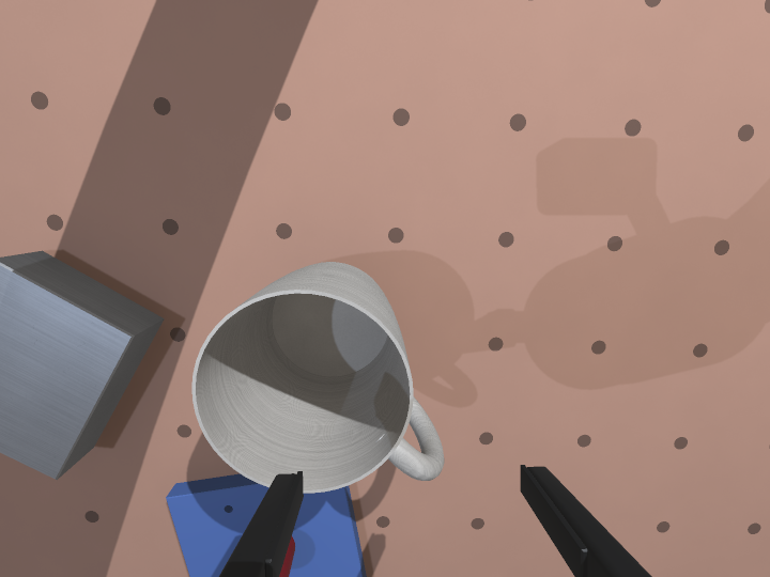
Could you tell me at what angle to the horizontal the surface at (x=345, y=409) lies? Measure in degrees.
87
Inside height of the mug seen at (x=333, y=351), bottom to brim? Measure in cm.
8.6
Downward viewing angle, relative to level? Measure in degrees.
78
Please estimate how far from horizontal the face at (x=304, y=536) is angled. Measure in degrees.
0
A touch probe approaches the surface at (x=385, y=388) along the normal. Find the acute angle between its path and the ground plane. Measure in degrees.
3
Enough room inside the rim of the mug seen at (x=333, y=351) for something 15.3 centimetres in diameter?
No
